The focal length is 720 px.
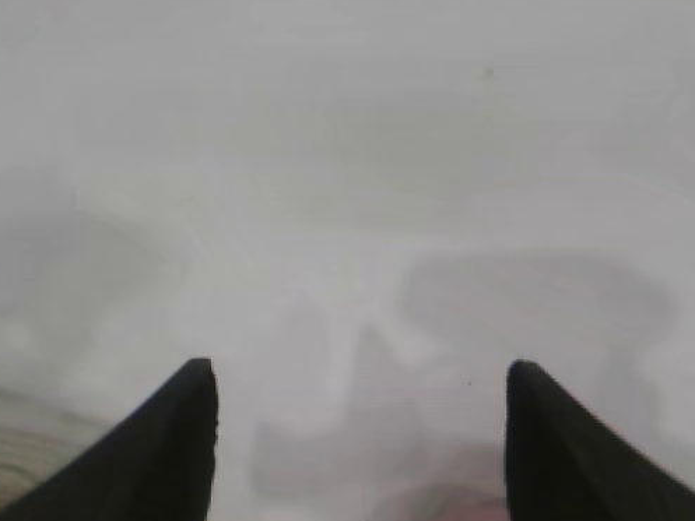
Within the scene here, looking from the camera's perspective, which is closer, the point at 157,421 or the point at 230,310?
the point at 157,421

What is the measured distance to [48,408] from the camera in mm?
312

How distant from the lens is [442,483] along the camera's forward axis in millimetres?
266

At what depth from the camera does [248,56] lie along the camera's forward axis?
1.087ft

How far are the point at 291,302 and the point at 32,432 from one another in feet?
0.41

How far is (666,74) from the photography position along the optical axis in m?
0.28

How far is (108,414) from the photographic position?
1.000 feet

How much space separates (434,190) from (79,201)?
0.536 feet

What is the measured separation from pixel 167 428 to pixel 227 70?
0.26 metres

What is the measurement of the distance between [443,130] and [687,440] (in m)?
0.15

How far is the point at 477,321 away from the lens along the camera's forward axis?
27.4 centimetres

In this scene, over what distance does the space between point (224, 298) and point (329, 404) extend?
64mm

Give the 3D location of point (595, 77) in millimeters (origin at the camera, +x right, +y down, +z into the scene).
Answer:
(101, -75, 289)

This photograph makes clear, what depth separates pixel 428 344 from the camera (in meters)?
0.28

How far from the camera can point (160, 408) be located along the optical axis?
0.10 meters

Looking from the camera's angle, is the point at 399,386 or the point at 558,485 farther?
the point at 399,386

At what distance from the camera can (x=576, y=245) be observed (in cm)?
27.2

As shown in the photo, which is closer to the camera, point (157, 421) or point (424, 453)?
point (157, 421)

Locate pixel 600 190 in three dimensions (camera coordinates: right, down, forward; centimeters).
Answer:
(9.8, -2.7, 27.6)

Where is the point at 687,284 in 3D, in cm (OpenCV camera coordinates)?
(12.3, 0.9, 26.0)
